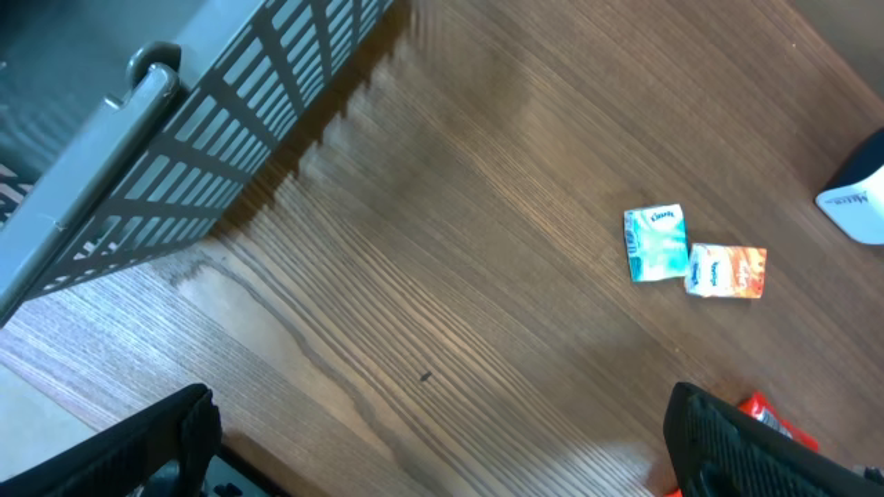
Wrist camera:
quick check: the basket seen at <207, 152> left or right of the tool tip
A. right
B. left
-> B.
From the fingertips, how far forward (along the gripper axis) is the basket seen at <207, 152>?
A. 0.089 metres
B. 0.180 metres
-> B.
